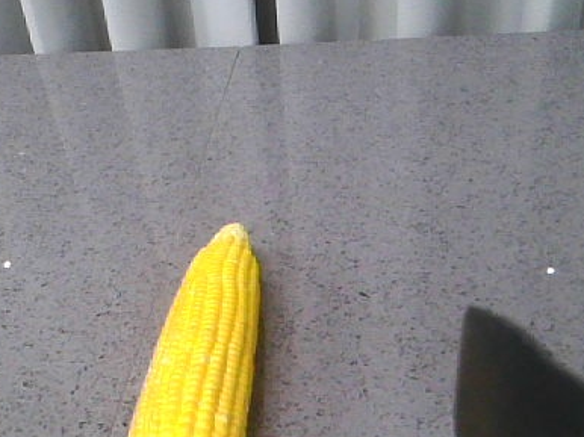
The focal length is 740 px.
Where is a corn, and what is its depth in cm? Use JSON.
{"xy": [197, 372], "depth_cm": 33.5}
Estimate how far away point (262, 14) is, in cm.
74.7
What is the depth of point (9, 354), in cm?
42.2
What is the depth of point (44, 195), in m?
0.56
